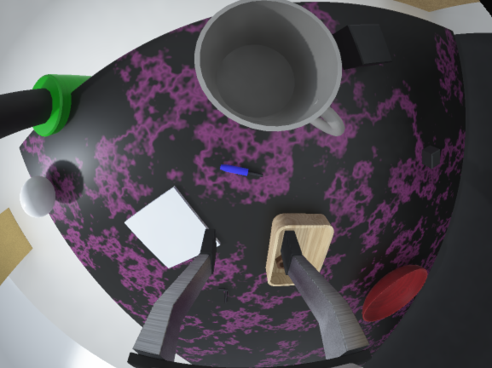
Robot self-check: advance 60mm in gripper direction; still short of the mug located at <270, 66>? yes
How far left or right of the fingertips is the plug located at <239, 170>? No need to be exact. About 8mm to the left, I think.
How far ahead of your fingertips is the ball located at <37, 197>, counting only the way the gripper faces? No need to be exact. 53mm along the approach axis.
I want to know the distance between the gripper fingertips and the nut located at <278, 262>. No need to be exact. Approximately 155mm.
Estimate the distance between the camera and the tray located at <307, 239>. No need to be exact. Its depth is about 266mm.
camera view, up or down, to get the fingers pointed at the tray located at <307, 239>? I'd say down.
